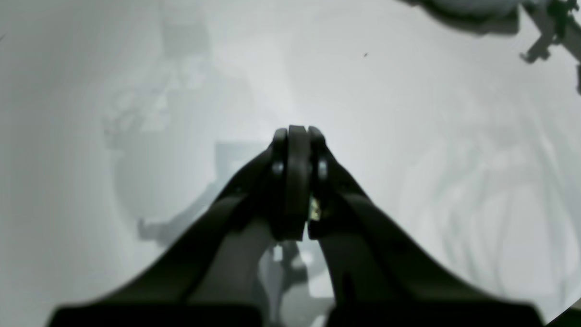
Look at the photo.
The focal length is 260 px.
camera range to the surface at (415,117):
250mm
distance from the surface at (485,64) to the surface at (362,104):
143mm
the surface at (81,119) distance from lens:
224mm
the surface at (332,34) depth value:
256mm
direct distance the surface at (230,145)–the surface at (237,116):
27mm
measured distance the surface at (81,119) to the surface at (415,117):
300mm
